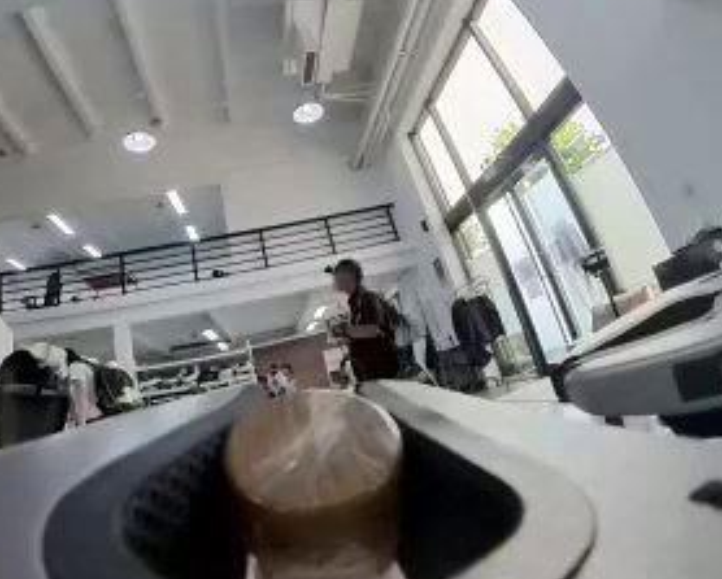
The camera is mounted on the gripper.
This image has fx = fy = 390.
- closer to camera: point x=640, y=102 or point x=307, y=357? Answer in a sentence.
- Point x=640, y=102 is closest.
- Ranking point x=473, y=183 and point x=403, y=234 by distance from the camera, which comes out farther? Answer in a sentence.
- That's point x=403, y=234.
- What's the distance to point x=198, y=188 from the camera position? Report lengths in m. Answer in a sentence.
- That's 6.64 metres.
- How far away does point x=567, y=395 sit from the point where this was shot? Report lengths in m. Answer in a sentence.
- The depth is 0.20 metres.
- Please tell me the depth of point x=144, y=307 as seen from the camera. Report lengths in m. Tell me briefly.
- 5.96 metres.
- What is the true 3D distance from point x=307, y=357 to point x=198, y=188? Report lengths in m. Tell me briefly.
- Around 3.82 metres.
